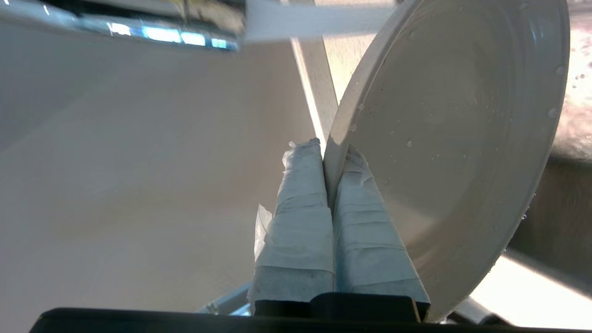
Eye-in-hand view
(1) Has the spot at pixel column 527, row 243 got more than 0.1 m of space between it and the camera?
Solution: Yes.
(2) What's the camera depth reading for the spot at pixel column 558, row 293? Measure in m.
Solution: 0.295 m.
(3) How far back from the lens is the spot at pixel column 551, row 201? Measure in m.
Solution: 0.357 m.
(4) Can you tell how far the spot at pixel column 573, row 171 is from the camera? Measure in m.
Solution: 0.380 m.
(5) Distance of the spot at pixel column 499, row 290 from the lens? Measure in m.
Solution: 0.357 m.
